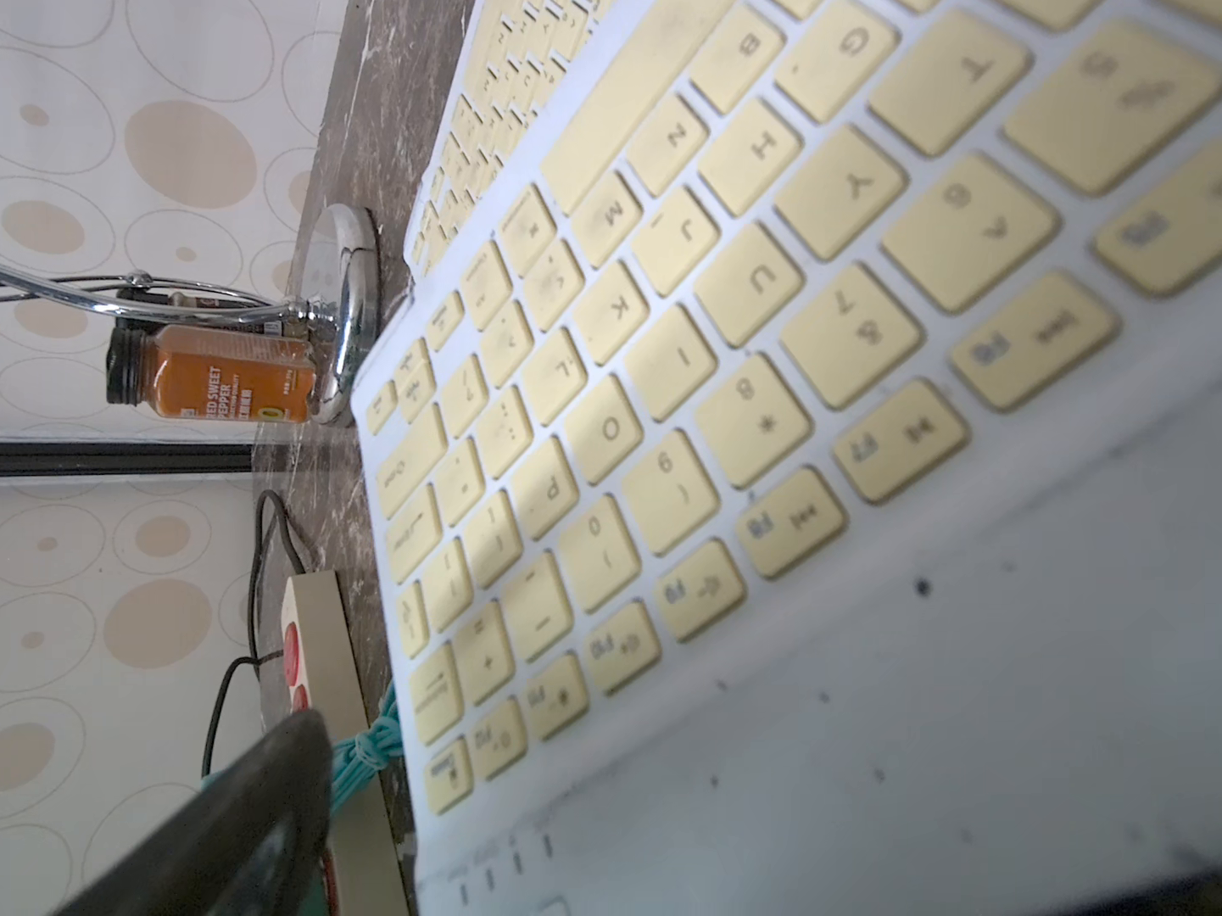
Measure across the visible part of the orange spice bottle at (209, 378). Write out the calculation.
Physical size ≈ 5.2 cm
Edges: (208, 418), (212, 329)
Apparent size = √((212 − 208)² + (418 − 329)²) = 89 px
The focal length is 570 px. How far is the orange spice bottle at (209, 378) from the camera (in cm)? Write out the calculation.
Distance = focal length × physical size / apparent size = 570 × 5.2 / 89 = 33.3 cm
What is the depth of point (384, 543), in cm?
14.6
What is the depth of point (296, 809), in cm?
8.3
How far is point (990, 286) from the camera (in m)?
0.068
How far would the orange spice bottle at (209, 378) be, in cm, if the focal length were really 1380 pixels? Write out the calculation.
Distance = focal length × physical size / apparent size = 1380 × 5.2 / 89 = 80.6 cm
